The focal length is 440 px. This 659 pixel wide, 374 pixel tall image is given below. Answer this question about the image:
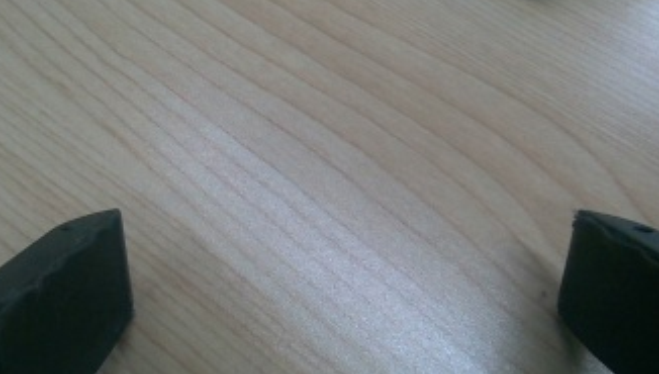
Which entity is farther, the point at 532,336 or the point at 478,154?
the point at 478,154

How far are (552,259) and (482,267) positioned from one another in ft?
0.06

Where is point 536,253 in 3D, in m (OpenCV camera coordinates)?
(0.048, 0.016, 0.104)

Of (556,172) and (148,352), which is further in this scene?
(556,172)

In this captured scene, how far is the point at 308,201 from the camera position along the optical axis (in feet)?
0.35

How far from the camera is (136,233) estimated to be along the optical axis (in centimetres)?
10.1

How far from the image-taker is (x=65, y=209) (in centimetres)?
10.3

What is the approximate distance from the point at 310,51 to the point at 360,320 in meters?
0.08

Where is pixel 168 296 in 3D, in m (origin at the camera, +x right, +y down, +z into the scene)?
(-0.036, 0.024, 0.094)

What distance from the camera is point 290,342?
0.09m

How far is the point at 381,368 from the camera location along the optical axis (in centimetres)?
9.0

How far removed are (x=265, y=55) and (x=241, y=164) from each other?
38mm

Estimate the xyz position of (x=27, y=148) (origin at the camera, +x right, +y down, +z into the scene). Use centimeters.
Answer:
(-7.9, -1.0, 11.0)

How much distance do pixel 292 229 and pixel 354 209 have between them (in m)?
0.02

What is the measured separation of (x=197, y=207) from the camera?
0.10 m

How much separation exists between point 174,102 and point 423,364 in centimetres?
9.1

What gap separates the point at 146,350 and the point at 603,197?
11.3 centimetres

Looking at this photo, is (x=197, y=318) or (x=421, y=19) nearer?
(x=197, y=318)

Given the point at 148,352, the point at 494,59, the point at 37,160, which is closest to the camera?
the point at 148,352

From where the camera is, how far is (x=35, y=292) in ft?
0.18

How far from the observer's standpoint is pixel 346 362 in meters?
0.09

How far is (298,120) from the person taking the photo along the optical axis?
118 millimetres

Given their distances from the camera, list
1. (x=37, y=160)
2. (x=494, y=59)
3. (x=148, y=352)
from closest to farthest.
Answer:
(x=148, y=352)
(x=37, y=160)
(x=494, y=59)
